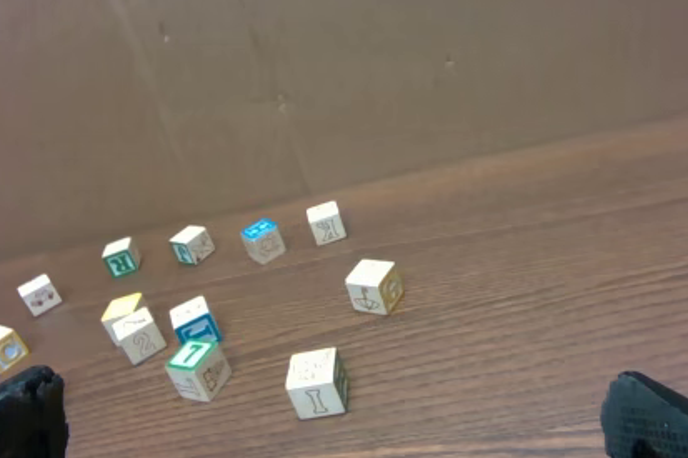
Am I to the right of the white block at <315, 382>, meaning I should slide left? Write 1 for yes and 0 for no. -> 1
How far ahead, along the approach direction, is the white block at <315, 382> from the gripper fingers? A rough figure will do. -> 7 inches
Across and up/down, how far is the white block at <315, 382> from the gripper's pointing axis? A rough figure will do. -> 1 inch left / 6 inches down
